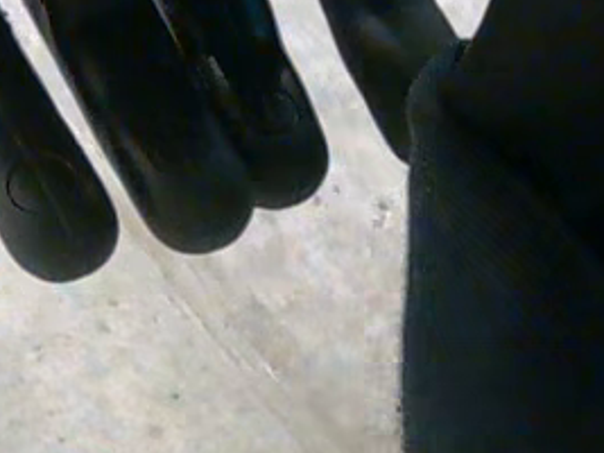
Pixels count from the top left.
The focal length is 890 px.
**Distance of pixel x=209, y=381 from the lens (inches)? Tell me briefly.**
Maybe 28.5 inches.

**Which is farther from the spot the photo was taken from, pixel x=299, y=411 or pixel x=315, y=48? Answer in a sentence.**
I think pixel x=315, y=48.

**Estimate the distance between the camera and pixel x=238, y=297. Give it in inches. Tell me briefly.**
Around 29.8 inches.

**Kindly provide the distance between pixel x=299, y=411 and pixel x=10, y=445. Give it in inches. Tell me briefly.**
Just about 9.0 inches.

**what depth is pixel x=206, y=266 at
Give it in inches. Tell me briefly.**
About 30.1 inches.

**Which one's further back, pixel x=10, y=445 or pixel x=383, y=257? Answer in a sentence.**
It would be pixel x=383, y=257.

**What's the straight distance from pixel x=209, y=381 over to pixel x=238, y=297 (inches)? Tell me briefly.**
Around 3.0 inches, point to point.

